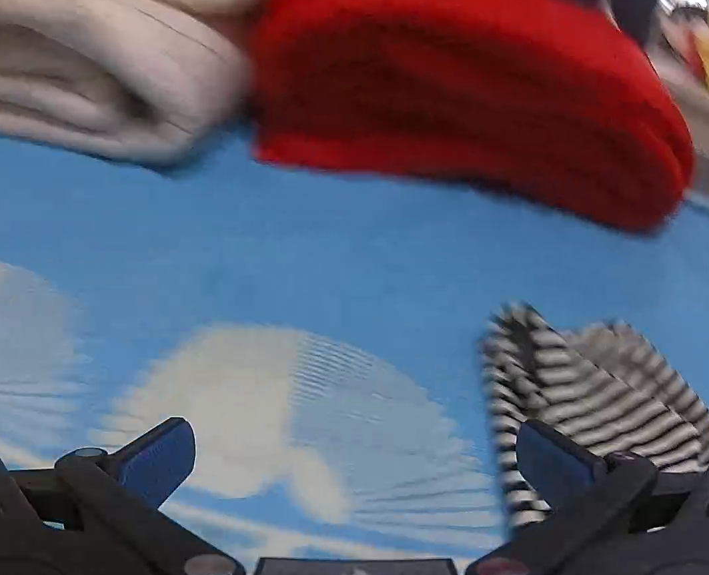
**What's the straight distance from the surface at column 43, row 509 over to the surface at column 83, row 460 (millimetres)?**
I get 15 mm.

**Please tell me the depth of the surface at column 43, row 509 as seen from the camera. [millimetres]**
The depth is 77 mm.

**What depth would a depth sensor at the camera report for the surface at column 589, row 246 (millimetres)?**
Roughly 563 mm from the viewpoint.

**What's the camera depth reading for the surface at column 316, row 37 (millimetres)?**
Roughly 455 mm from the viewpoint.

